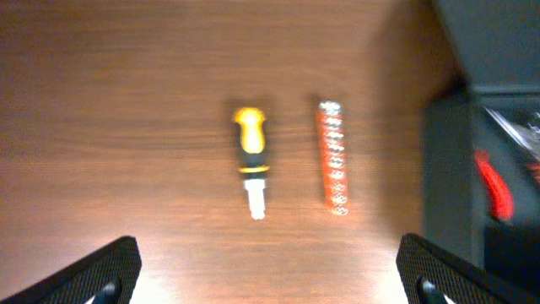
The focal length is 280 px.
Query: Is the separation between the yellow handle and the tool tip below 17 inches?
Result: Yes.
